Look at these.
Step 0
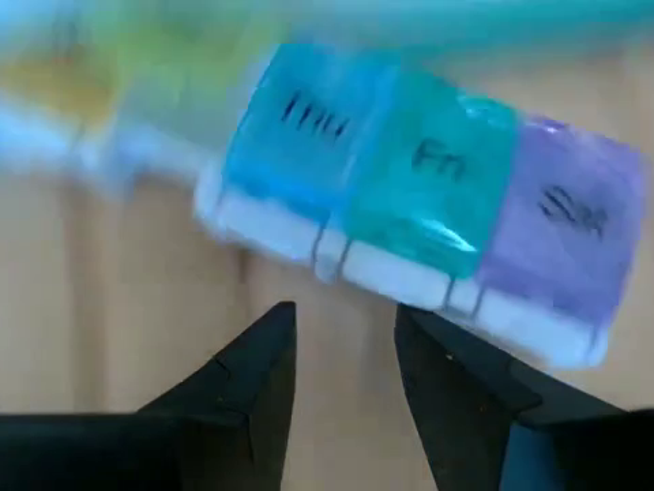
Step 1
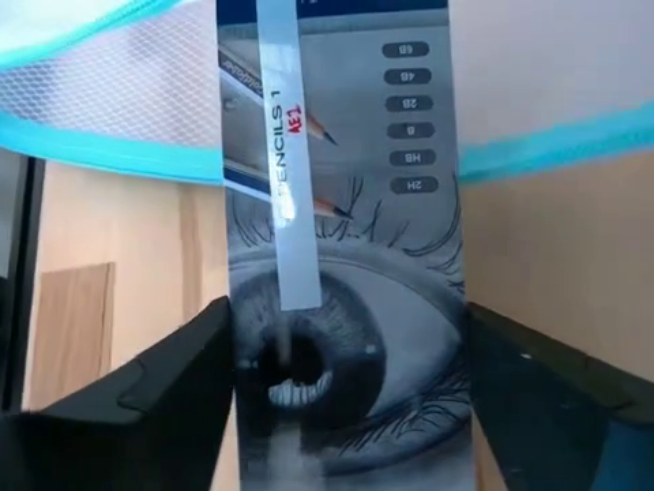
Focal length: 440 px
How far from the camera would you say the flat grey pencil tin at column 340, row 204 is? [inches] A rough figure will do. 4
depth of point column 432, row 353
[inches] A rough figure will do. 4
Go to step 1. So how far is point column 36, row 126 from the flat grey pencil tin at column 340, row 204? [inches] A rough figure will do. 8
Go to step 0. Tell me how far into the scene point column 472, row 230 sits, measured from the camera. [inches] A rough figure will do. 4
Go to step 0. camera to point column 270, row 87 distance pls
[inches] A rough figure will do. 4
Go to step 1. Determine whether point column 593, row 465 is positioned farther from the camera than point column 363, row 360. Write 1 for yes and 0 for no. 0
